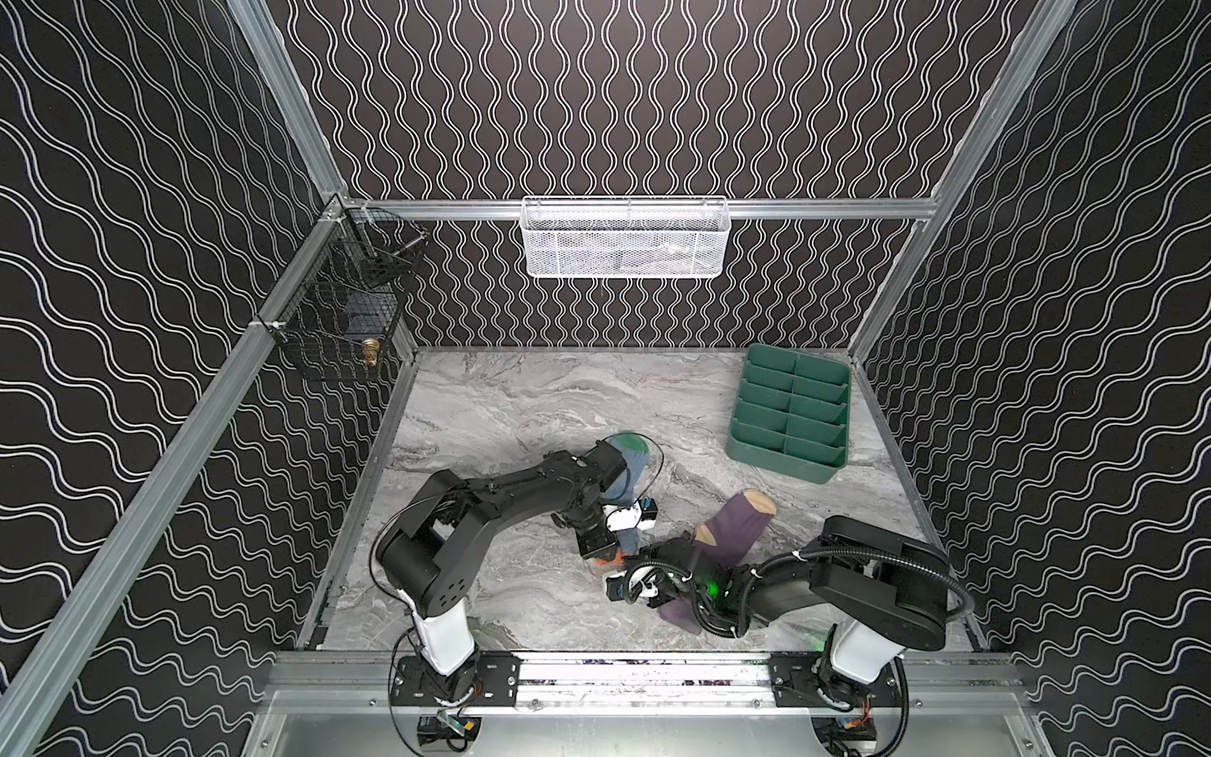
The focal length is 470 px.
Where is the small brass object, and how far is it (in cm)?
(371, 346), 82.9 cm
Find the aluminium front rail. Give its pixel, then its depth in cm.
(714, 686), 76.9 cm
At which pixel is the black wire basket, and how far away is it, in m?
(342, 309), 0.936 m
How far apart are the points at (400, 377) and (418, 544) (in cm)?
84.5
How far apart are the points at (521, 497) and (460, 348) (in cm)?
81.4
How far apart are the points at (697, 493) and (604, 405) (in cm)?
30.1
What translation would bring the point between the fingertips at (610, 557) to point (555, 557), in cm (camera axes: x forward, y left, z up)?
1.7, 10.4, -0.5
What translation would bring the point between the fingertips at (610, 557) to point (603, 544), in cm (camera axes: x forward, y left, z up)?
-9.2, 1.2, 5.4
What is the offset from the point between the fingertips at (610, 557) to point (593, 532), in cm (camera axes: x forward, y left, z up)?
-9.3, 3.0, 7.3
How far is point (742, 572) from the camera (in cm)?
68.1
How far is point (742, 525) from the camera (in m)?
0.919
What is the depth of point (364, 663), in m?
0.796
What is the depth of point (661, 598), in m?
0.802
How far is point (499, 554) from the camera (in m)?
0.892
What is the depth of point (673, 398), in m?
1.133
